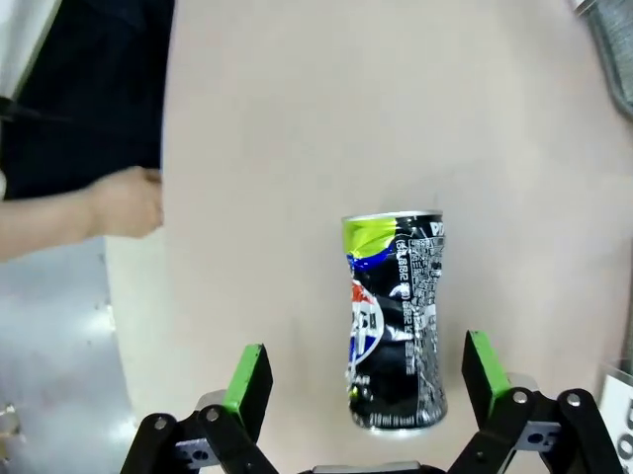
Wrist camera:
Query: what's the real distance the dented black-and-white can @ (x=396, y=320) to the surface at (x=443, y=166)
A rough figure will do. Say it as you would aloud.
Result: Nine centimetres.
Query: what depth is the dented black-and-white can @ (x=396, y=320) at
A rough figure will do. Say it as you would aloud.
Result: Fifteen centimetres.
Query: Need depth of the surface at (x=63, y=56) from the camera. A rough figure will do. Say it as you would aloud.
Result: Twenty centimetres.
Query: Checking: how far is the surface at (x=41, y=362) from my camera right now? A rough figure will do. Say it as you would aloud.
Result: One hundred sixty-one centimetres.
